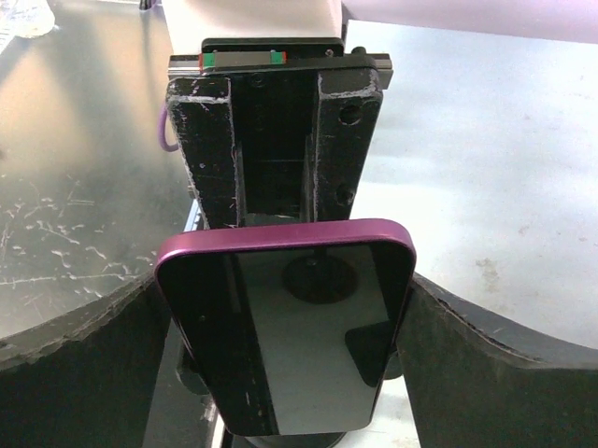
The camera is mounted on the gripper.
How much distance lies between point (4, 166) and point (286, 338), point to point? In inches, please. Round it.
Around 18 in.
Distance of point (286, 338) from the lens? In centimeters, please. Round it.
Around 13 cm.
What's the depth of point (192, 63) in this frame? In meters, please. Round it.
Around 0.14 m.
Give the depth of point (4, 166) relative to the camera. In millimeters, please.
Around 442 mm.
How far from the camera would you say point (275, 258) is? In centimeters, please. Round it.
Around 11 cm.
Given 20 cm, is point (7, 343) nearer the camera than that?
Yes.
